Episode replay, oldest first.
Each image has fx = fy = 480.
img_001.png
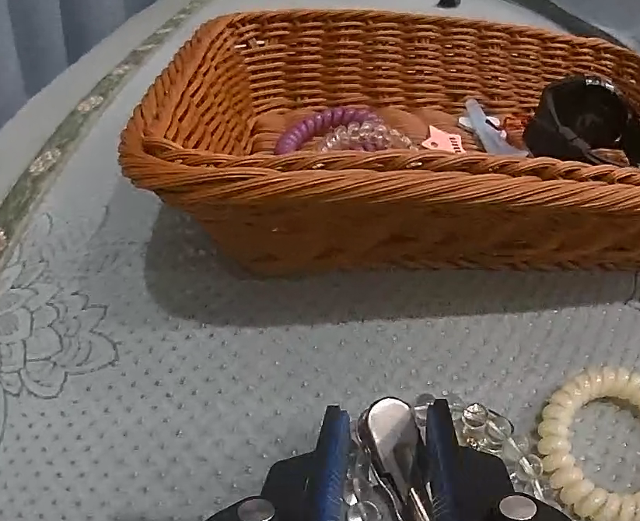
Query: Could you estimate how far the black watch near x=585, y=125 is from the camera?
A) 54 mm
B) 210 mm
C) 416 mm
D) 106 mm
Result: B) 210 mm
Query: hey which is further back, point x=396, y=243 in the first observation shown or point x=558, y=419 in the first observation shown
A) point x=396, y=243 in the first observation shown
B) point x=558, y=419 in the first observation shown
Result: A) point x=396, y=243 in the first observation shown
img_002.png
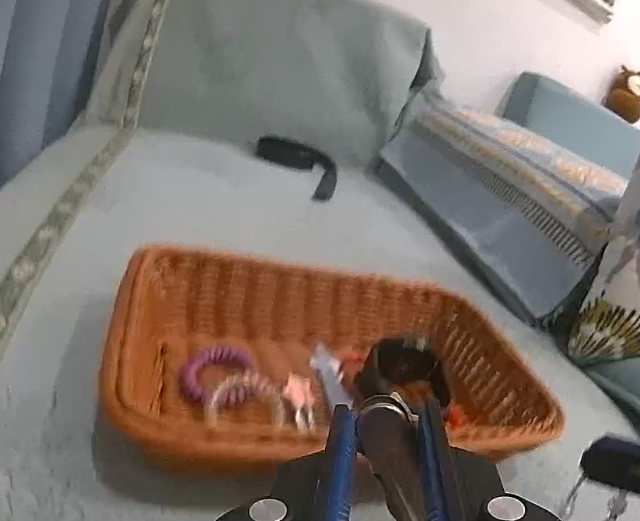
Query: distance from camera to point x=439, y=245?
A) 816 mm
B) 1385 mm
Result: A) 816 mm
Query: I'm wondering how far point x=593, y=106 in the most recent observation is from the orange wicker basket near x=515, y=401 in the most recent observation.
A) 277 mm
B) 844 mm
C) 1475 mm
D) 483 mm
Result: C) 1475 mm
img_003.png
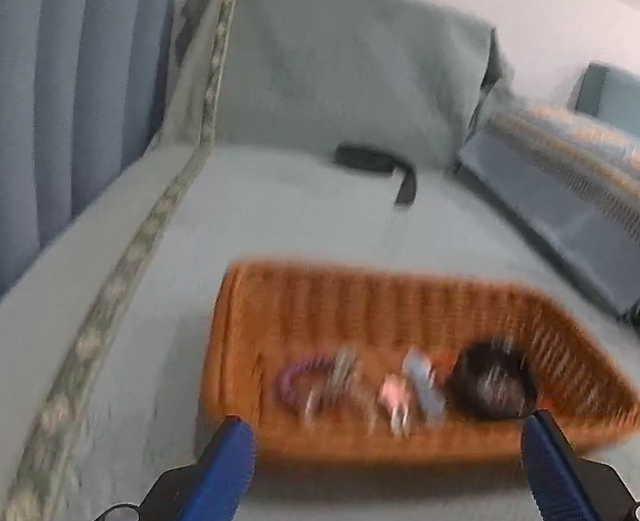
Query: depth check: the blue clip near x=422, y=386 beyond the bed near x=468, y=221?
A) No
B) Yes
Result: A) No
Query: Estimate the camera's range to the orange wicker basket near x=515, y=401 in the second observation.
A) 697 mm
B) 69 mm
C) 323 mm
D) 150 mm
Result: C) 323 mm
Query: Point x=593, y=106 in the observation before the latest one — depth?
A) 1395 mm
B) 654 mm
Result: A) 1395 mm
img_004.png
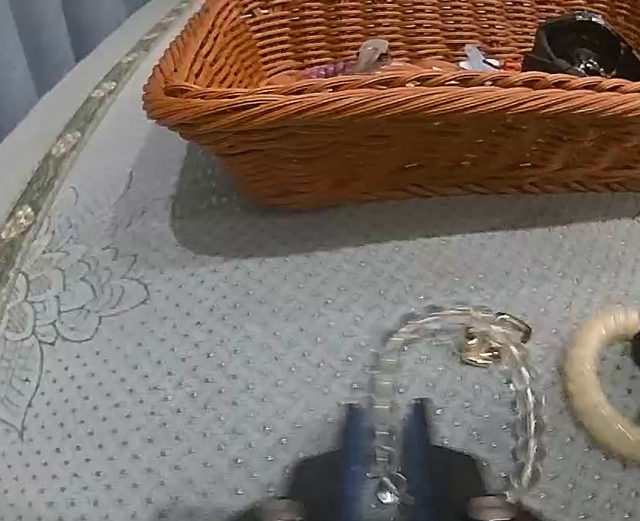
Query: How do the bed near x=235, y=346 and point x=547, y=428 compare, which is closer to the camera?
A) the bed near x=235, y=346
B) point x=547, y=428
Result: B) point x=547, y=428
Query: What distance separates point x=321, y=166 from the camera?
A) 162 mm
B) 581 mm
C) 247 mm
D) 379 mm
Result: A) 162 mm
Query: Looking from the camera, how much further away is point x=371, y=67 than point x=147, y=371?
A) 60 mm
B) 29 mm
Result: A) 60 mm
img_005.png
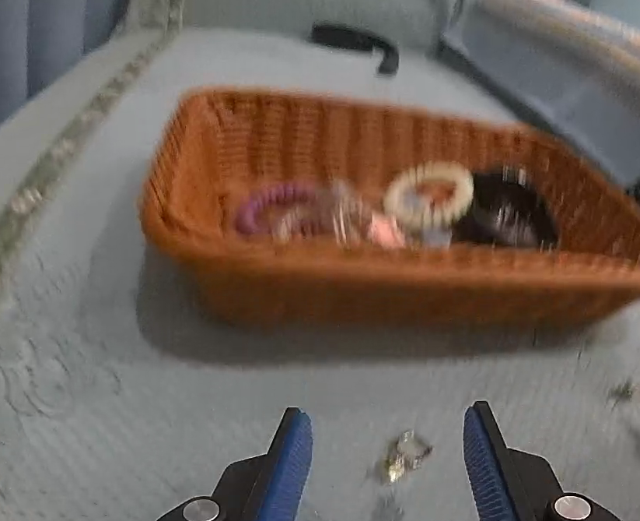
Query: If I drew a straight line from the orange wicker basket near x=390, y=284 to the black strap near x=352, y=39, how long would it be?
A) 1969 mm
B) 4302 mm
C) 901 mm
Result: C) 901 mm
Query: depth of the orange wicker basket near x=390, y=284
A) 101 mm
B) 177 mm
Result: B) 177 mm
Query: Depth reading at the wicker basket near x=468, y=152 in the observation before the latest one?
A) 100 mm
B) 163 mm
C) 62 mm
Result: B) 163 mm
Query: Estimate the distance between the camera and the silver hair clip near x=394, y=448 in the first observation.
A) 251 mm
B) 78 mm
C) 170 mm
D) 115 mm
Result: D) 115 mm
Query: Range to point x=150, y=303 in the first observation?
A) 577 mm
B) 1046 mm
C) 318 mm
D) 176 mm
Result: D) 176 mm
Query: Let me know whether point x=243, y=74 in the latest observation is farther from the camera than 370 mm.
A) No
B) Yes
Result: B) Yes
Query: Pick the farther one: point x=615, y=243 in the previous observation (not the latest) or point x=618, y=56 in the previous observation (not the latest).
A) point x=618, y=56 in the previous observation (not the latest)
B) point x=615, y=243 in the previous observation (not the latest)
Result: A) point x=618, y=56 in the previous observation (not the latest)
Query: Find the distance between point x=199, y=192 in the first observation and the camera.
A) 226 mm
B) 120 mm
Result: B) 120 mm
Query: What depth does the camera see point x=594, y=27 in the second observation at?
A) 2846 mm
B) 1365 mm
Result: B) 1365 mm
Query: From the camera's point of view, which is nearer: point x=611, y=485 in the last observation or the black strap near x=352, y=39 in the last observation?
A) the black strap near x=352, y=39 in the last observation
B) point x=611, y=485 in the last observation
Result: B) point x=611, y=485 in the last observation
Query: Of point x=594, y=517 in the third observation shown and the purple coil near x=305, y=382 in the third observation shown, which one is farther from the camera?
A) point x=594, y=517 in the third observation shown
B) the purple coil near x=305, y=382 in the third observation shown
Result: B) the purple coil near x=305, y=382 in the third observation shown
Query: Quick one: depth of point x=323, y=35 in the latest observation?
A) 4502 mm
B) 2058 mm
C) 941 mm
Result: C) 941 mm
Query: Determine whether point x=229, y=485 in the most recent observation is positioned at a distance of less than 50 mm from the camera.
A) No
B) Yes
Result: A) No
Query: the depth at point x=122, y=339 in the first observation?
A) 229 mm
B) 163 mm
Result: B) 163 mm
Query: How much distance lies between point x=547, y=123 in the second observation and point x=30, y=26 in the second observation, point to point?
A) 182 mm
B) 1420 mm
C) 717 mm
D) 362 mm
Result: B) 1420 mm
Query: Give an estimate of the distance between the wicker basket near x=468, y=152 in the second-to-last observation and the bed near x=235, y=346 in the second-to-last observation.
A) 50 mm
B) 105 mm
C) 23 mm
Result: B) 105 mm
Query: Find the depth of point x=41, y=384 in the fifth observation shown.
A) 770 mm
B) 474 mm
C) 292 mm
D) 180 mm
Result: D) 180 mm
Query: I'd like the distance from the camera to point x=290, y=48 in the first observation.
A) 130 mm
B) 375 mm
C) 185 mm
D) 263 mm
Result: D) 263 mm
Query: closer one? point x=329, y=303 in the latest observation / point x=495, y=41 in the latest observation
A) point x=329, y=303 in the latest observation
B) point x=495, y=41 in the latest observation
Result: A) point x=329, y=303 in the latest observation
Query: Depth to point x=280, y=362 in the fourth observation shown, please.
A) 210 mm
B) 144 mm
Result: B) 144 mm
